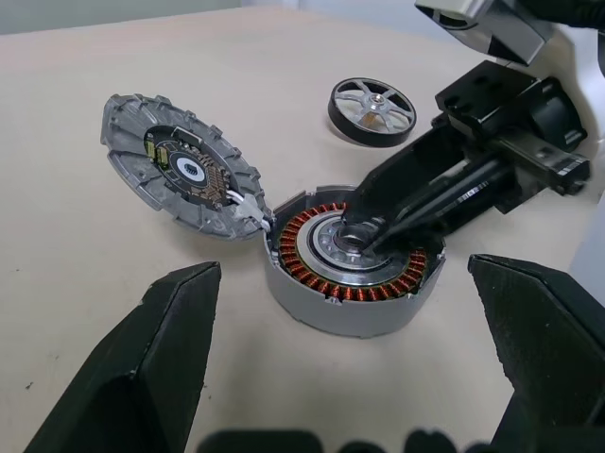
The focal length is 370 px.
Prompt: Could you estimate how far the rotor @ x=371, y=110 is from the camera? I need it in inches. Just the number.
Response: 12.5

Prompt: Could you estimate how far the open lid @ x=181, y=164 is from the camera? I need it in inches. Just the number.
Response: 7.0

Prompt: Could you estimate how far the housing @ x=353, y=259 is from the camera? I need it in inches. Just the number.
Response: 6.9

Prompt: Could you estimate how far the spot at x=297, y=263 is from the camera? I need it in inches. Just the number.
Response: 6.8

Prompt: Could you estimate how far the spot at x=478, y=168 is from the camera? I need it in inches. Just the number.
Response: 5.9

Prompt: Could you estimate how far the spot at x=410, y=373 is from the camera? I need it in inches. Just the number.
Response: 6.2

